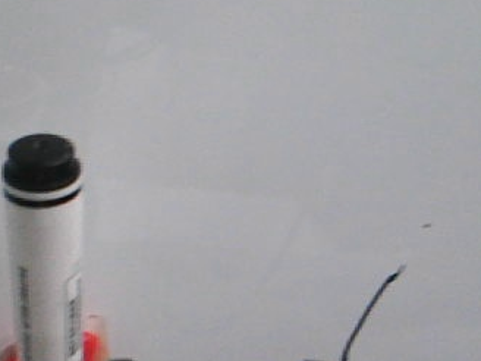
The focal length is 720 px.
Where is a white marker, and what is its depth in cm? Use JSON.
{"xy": [41, 166], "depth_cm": 13.8}
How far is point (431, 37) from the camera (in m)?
0.193
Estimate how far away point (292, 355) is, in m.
0.246
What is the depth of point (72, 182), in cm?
14.4
